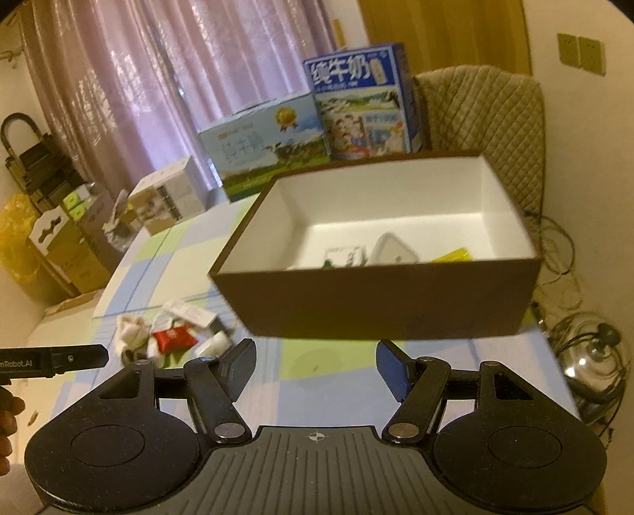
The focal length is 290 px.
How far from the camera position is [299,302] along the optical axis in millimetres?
308

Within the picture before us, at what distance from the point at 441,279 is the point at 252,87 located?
152.6cm

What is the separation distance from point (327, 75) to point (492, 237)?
49.3 cm

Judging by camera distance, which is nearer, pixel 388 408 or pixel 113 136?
pixel 388 408

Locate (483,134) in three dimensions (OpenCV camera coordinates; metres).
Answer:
(0.454, -0.377, 0.648)

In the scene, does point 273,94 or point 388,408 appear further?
point 273,94

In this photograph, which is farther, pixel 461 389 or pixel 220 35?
pixel 220 35

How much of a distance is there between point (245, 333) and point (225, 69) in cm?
145.2

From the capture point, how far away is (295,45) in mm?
1139

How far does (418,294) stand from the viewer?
0.858 ft

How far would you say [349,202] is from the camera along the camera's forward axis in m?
0.481

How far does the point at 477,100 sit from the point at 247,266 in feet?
2.322

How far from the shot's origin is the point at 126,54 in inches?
40.47

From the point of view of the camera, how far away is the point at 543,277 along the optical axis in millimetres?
656

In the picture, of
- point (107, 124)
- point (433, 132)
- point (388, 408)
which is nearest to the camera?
point (388, 408)

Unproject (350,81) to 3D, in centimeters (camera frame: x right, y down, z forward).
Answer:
(7.6, -42.1, 55.0)

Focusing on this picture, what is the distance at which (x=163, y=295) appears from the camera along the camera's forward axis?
517mm

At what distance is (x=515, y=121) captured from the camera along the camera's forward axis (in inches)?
24.10

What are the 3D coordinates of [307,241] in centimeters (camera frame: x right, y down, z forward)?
(-1.4, -5.5, 50.5)

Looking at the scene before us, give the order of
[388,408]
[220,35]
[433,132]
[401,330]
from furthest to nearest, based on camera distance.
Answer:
[220,35], [433,132], [401,330], [388,408]

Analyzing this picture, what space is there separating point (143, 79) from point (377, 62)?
55.52 inches

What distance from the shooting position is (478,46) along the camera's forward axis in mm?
528

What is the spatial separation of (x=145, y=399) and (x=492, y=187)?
0.428 meters
